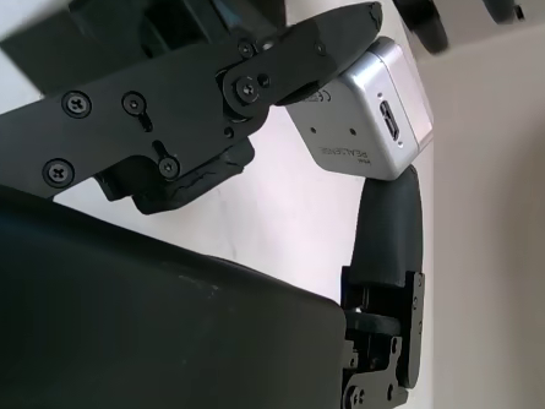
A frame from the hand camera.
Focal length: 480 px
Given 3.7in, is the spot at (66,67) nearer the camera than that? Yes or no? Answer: no
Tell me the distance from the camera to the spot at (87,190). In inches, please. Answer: Its depth is about 8.2in.
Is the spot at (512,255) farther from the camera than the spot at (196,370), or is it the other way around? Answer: The spot at (512,255).
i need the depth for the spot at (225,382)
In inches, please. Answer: Depth: 2.8in.
